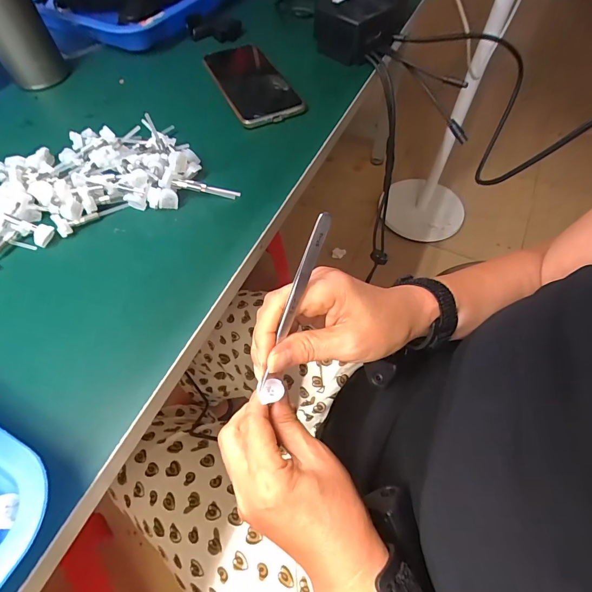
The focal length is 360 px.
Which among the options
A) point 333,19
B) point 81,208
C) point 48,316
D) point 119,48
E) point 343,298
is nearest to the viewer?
point 343,298

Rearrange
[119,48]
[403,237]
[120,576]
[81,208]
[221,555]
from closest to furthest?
1. [81,208]
2. [221,555]
3. [119,48]
4. [120,576]
5. [403,237]

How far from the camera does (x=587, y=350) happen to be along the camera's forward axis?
21.4 centimetres

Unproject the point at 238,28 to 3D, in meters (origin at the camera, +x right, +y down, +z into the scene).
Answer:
(-0.078, -0.368, 0.494)

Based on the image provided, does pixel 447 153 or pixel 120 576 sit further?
pixel 447 153

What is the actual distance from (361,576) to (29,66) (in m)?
0.608

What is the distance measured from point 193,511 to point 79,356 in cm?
23.4

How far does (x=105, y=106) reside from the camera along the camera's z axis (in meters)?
0.433

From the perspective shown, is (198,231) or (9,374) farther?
(198,231)

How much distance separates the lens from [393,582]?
0.211 meters

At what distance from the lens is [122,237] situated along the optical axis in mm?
320

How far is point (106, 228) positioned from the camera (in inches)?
12.79

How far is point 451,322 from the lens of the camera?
0.296 m

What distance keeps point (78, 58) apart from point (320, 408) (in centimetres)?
56.6

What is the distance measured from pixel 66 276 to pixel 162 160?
13.4 centimetres

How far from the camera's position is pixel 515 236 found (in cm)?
124.2

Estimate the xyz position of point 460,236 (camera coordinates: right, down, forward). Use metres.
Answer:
(0.553, -0.199, 1.211)

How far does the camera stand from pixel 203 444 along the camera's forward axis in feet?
1.489

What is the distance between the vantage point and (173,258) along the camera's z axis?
0.312 m

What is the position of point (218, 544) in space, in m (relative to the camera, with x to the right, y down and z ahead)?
(-0.080, 0.259, 0.375)

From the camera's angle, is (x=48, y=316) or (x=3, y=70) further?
(x=3, y=70)

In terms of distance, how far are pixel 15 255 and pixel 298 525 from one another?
31.1cm

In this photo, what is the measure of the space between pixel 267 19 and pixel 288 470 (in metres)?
0.576
